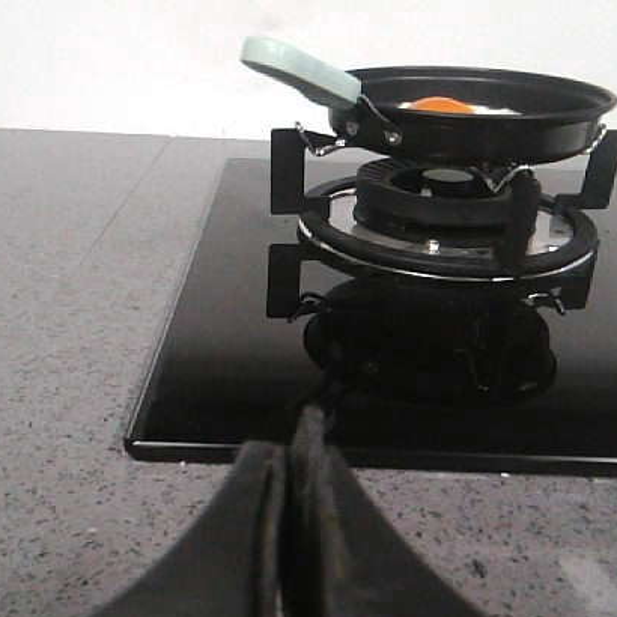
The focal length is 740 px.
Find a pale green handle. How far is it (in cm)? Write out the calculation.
Pixel: (324, 83)
Edge pixels: (244, 45), (355, 99)
Size in pixels = sqrt((355 - 244)^2 + (99 - 45)^2) = 123 px
Physical size ≈ 5.8 cm
Depth = focal length * physical size / size in pixels = 740 * 5.8 / 123 = 34.9 cm
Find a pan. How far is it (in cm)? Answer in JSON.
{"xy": [531, 119], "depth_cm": 35.1}
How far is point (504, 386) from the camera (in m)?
0.291
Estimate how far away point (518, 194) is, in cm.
35.6
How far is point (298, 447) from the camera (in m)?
0.121
